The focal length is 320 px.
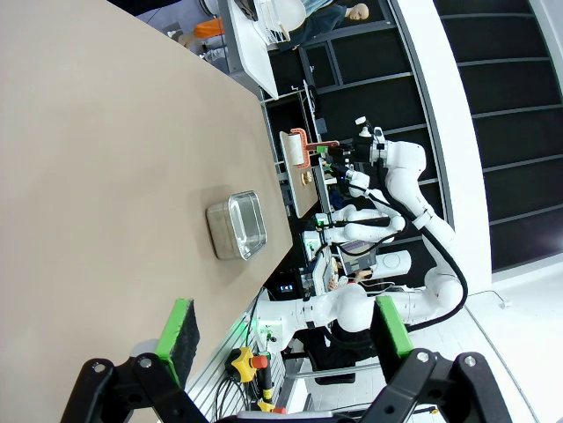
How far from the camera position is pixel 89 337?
0.270 meters

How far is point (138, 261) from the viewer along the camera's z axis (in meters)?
0.380

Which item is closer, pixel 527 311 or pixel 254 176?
pixel 254 176

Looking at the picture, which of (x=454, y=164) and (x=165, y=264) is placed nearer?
(x=165, y=264)

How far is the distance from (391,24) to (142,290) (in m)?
4.363

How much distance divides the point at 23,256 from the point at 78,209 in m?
0.091

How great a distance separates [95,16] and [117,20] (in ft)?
0.180

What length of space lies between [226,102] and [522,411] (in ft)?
9.708

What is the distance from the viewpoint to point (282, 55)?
3964mm

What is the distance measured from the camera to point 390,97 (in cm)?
372.1

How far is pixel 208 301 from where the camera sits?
52.9cm

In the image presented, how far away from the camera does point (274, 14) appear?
1430 millimetres

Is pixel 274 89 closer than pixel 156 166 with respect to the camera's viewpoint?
No

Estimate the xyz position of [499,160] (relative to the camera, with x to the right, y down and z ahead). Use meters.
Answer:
(2.865, -0.729, 3.468)

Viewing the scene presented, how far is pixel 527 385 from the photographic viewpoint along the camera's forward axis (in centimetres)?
193.3

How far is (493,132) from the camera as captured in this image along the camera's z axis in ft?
11.219

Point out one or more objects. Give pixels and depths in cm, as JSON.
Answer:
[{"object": "table", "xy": [88, 175], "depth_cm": 31.8}, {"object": "steel pan", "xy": [237, 226], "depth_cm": 60.5}]

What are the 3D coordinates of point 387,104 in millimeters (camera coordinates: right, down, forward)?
(1356, -1422, 3745)
